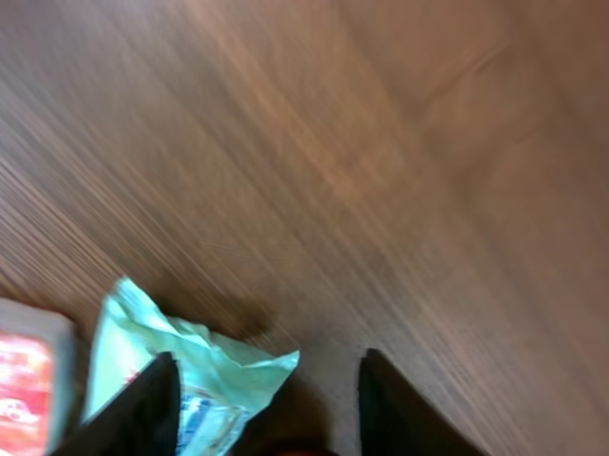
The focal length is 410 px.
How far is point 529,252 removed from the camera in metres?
0.204

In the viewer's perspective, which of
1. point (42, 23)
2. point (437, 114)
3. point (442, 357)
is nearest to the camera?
point (42, 23)

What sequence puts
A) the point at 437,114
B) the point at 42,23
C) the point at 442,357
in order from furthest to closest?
the point at 442,357
the point at 437,114
the point at 42,23

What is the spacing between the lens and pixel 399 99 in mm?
176

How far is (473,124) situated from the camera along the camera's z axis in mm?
184

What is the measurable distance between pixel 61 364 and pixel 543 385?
235 mm

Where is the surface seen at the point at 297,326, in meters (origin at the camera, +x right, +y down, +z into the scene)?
(-0.004, 0.046, 0.194)

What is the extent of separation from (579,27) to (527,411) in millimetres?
189

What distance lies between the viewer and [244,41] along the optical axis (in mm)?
160

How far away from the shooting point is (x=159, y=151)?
0.538 ft

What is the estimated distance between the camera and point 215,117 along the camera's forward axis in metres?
0.165

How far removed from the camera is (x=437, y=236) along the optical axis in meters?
0.194

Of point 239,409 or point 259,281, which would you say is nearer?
point 239,409

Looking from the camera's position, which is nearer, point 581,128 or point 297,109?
point 297,109

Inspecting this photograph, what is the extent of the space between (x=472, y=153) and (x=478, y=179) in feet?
0.040

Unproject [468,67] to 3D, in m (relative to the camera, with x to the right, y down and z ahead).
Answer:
(0.068, -0.067, 0.177)

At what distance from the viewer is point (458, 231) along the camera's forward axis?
7.70 inches

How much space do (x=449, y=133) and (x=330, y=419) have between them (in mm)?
150

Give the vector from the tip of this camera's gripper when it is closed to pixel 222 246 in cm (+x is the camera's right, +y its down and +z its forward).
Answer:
(-2.8, -2.6, 8.3)

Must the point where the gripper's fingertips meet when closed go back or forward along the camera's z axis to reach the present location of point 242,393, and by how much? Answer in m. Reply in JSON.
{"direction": "forward", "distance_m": 0.063}

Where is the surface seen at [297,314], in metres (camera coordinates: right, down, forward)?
(-0.004, 0.040, 0.192)

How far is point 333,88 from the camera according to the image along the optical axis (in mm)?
170

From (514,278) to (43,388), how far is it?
212 mm

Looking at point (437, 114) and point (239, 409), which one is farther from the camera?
point (437, 114)

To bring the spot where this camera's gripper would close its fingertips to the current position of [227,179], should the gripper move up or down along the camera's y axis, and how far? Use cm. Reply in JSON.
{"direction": "up", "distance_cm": 5.4}

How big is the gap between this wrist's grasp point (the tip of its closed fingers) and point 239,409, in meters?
0.072

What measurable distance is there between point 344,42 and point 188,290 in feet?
0.406
